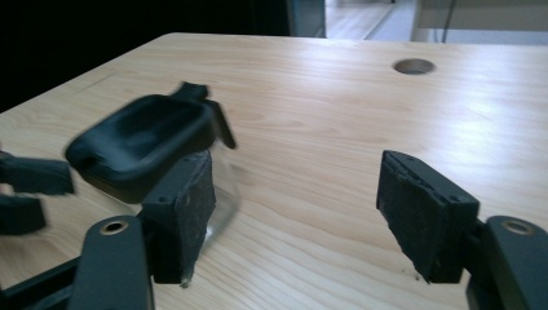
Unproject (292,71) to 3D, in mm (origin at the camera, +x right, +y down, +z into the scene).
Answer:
(27, -117, 396)

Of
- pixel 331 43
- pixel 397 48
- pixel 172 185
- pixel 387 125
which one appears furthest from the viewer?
pixel 331 43

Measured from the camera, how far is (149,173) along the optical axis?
0.145 meters

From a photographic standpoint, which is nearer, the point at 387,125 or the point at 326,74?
the point at 387,125

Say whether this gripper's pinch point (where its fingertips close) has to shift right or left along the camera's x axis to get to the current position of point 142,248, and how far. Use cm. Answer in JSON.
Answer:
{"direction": "left", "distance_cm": 3.6}

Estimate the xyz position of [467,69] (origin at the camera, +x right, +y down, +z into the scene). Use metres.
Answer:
(0.231, -0.102, 0.333)

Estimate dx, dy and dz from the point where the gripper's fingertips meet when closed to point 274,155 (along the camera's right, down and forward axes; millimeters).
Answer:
(-8, -6, 152)

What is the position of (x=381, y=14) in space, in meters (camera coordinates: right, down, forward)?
(0.947, -1.223, 2.439)

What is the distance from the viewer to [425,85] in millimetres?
318

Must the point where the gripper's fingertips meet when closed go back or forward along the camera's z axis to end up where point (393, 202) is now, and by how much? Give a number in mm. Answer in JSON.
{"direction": "back", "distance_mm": 22}

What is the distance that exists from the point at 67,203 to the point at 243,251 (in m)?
0.180

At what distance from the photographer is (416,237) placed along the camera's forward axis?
0.256 ft

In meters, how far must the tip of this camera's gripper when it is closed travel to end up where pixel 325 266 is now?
0.093

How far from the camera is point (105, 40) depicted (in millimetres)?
1001

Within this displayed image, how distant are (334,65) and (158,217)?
0.373 m

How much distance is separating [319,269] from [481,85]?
0.276m

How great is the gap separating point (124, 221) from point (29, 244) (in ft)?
0.765

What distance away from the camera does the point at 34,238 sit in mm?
230

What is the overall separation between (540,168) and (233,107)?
0.291 meters

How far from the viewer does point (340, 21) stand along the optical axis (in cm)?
245.8

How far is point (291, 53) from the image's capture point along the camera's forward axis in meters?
0.445

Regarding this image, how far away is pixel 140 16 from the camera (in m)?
1.106

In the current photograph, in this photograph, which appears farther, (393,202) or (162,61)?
(162,61)

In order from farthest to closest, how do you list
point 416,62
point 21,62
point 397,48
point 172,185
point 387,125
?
point 21,62 > point 397,48 > point 416,62 > point 387,125 > point 172,185

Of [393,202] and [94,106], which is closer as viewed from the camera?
[393,202]

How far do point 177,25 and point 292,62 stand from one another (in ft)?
3.523

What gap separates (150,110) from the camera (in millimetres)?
184
